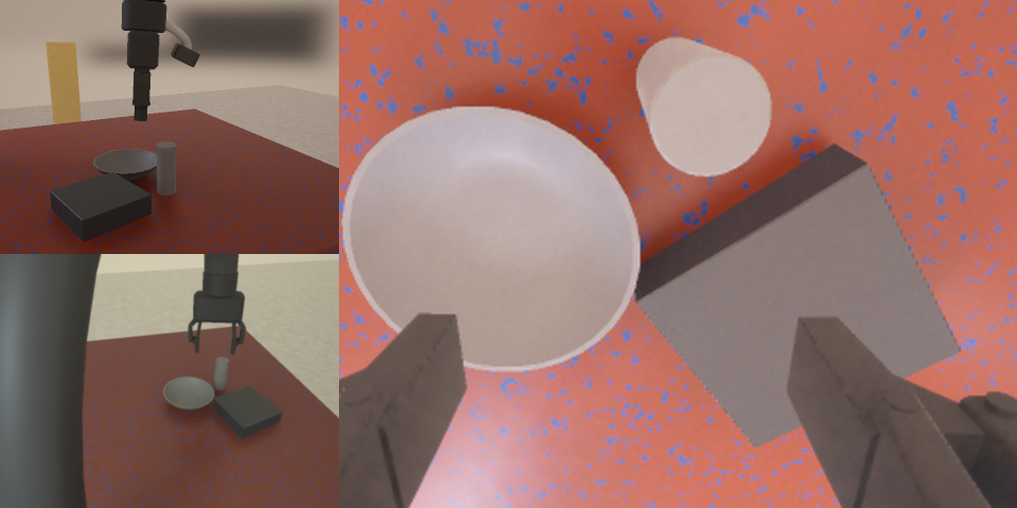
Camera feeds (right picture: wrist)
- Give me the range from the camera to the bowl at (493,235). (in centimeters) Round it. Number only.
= 22
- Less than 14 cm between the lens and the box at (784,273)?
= No
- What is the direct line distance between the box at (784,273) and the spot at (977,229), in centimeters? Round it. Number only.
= 11
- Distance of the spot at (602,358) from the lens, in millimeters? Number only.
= 268
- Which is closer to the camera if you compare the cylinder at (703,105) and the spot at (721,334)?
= cylinder at (703,105)
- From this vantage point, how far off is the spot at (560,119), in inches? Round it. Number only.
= 8
